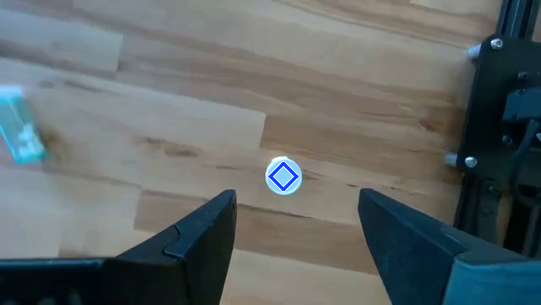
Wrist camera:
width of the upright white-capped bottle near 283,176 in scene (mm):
28
